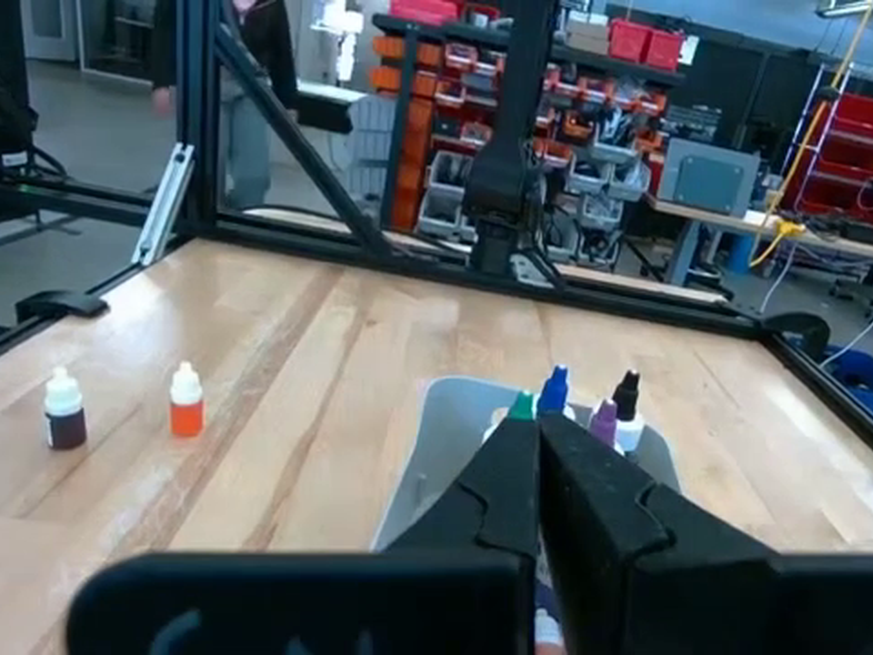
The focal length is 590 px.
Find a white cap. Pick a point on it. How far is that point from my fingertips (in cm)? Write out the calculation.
Where the fingertips would meet: pixel (535, 431), depth ≈ 10.9 cm
White cap: pixel (64, 397), depth ≈ 33.1 cm
Forward = object depth - fingertip depth = 33.1 - 10.9 = 22.2 cm
Right of the fingertips ≈ -24.5 cm
Down from the fingertips ≈ 1.9 cm
Distance = √(forward² + right² + down²) = √(22.2² + (-24.5)² + 1.9²) = 33.1 cm
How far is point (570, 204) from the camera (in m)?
2.230
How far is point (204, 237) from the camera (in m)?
0.696
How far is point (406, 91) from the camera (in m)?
2.368
